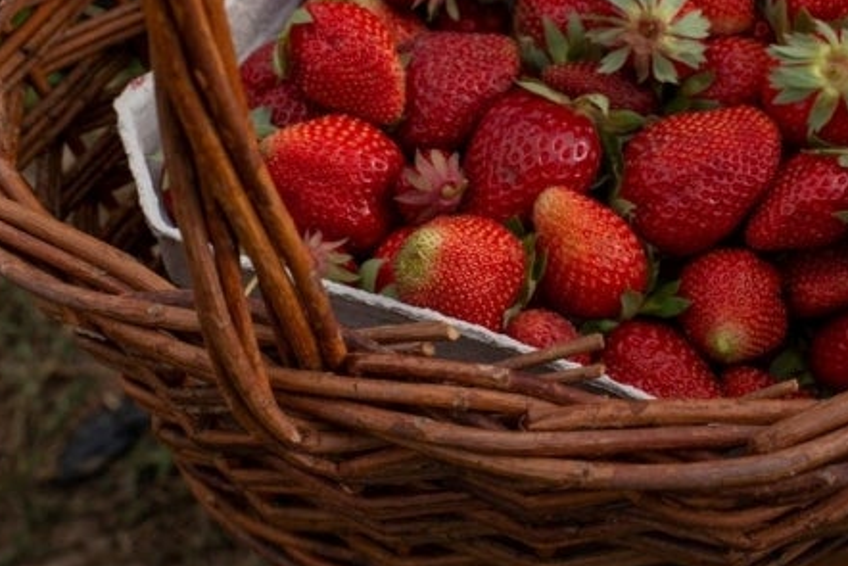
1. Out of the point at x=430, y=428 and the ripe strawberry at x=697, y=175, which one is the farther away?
The ripe strawberry at x=697, y=175 is farther.
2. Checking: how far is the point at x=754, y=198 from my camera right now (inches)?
The depth is 22.0 in.
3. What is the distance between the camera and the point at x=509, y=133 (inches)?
Roughly 22.0 in.
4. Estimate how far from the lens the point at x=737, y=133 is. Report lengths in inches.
The depth is 21.9 in.
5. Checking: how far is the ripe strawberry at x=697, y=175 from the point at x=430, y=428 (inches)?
Just about 4.8 in.
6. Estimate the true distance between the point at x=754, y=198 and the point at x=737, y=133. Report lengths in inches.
Estimated: 0.7 in.
